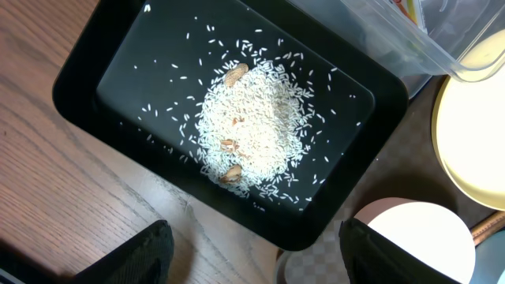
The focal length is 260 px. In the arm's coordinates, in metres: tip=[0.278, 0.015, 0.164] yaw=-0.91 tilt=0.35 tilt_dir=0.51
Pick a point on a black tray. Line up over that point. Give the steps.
Black tray: at (106, 87)
Going straight down, the gripper lands at: (244, 157)
Offset right in the picture ≈ -0.138 m
Offset up in the picture ≈ 0.070 m
Picture right, in the arm's axes = (cos(yaw), sin(yaw)) = (cos(-0.91), sin(-0.91)) = (0.614, -0.790)
Picture up, in the arm's axes = (-sin(yaw), cos(yaw)) = (0.790, 0.614)
Move = offset right × picture right + offset up × picture up = -0.138 × (0.614, -0.790) + 0.070 × (0.790, 0.614) = (-0.029, 0.152) m
Target = tip + move = (0.278, 0.015) + (-0.029, 0.152) = (0.249, 0.167) m
Distance to move = √((-0.029)² + 0.152²) = 0.155 m
Lined up before the move (within 0.02 m)? 0.155 ≥ 0.02, so no
